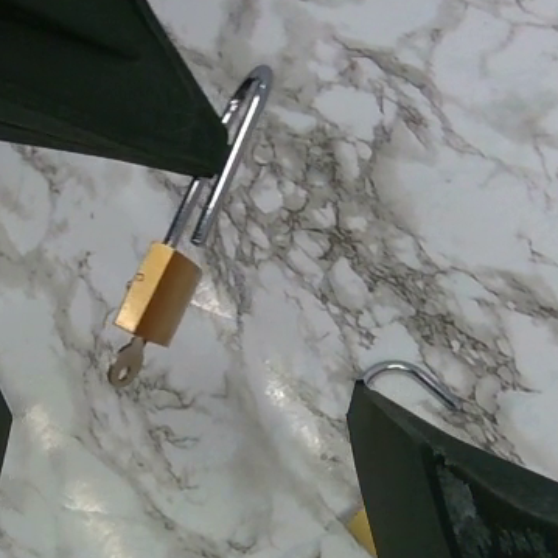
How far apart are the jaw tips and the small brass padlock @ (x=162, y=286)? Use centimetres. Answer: 3.6 cm
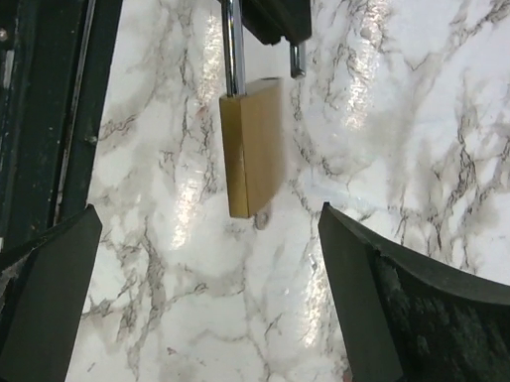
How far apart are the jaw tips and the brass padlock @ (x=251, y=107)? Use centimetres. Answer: 4.7 cm
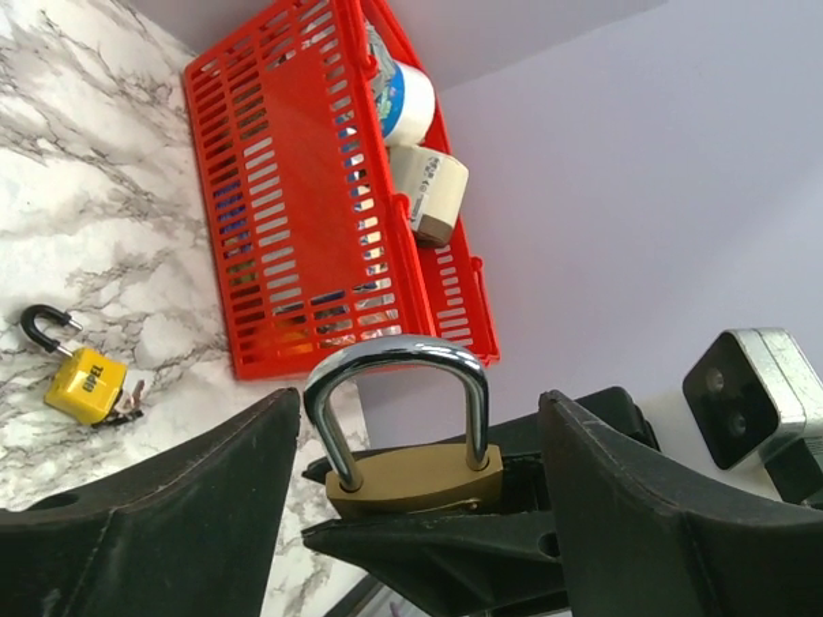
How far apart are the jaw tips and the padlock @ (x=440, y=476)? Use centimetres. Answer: 3.6 cm
